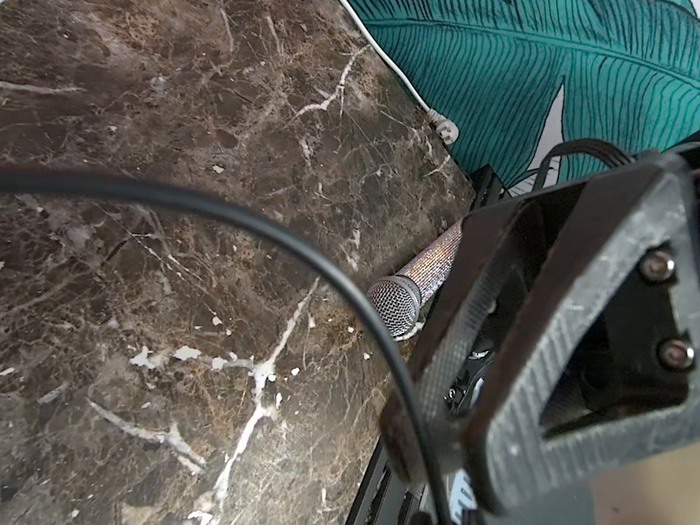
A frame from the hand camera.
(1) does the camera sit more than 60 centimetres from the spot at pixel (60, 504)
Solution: no
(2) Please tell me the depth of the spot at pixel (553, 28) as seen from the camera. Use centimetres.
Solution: It's 55.5 centimetres away.
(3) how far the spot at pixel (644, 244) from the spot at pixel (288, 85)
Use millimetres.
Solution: roughly 436 millimetres
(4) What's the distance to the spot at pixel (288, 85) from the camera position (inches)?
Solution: 18.5 inches, roughly.
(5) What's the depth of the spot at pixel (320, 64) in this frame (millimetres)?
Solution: The spot at pixel (320, 64) sits about 515 millimetres away.
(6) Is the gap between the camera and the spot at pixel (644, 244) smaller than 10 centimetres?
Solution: yes
